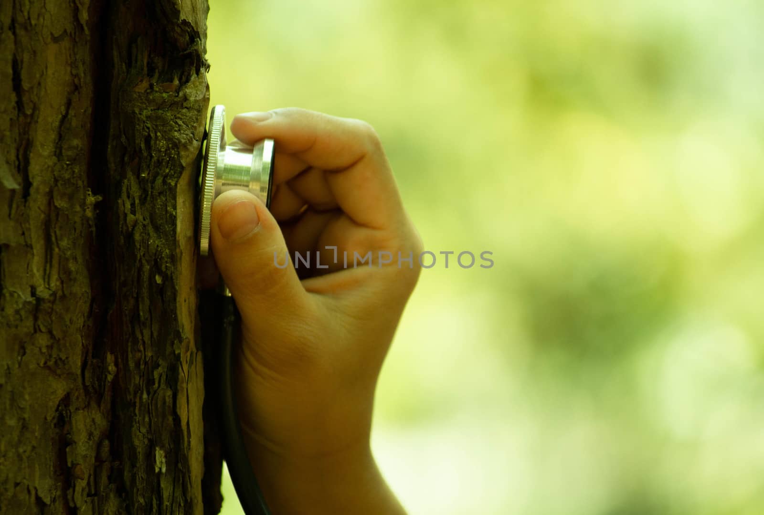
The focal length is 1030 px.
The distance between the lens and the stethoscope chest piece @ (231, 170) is 31.5 centimetres.
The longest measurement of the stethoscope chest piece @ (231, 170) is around 4.5 centimetres.
